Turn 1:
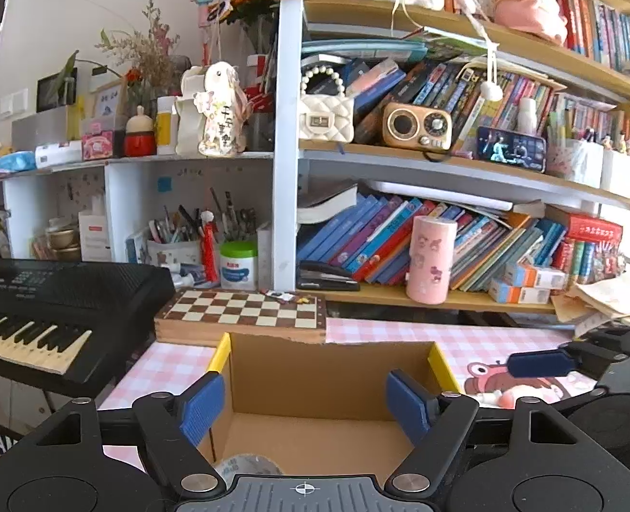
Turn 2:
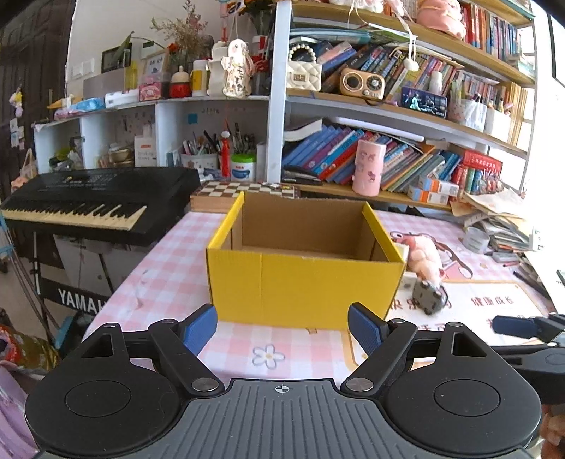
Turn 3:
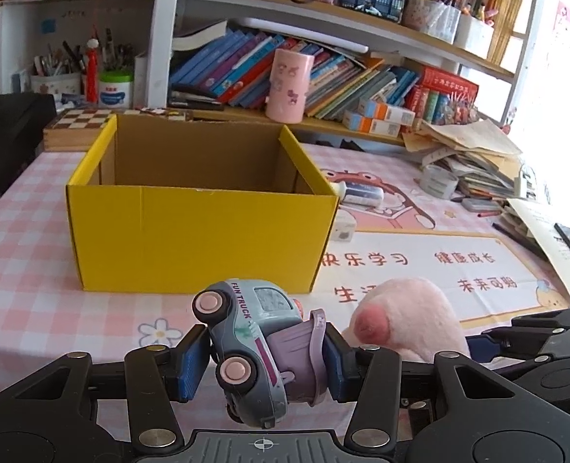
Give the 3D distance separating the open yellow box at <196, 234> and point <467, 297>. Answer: 35.8 cm.
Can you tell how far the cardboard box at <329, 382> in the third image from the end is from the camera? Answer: 39.2 cm.
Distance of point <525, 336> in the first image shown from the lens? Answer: 64.4 cm.
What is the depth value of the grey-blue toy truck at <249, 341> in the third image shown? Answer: 11.9 cm.
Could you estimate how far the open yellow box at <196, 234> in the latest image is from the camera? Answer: 30.8 cm.
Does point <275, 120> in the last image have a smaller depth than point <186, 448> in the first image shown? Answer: No.
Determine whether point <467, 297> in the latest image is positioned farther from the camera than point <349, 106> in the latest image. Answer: No.
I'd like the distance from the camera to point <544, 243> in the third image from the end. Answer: 72.8 cm.
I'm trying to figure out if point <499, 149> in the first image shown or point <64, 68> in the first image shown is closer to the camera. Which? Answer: Point <499, 149> in the first image shown.
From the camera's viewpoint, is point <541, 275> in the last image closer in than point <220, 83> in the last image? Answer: Yes.
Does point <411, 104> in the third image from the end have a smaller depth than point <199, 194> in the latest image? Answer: No.
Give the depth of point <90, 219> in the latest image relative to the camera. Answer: 27.5 cm.
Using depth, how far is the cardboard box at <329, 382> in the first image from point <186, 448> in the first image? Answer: 34.4 cm.
